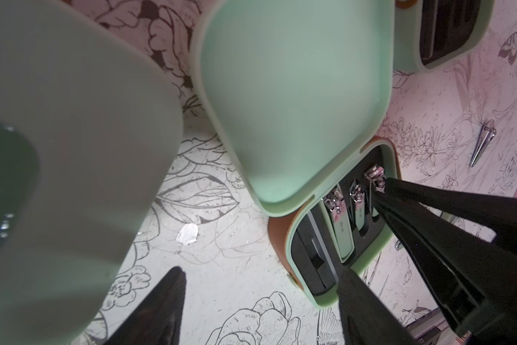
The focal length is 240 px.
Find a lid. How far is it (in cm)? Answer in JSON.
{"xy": [292, 45], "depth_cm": 11.4}
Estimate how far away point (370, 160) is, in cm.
17.2
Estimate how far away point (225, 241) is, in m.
0.14
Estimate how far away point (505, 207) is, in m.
0.12
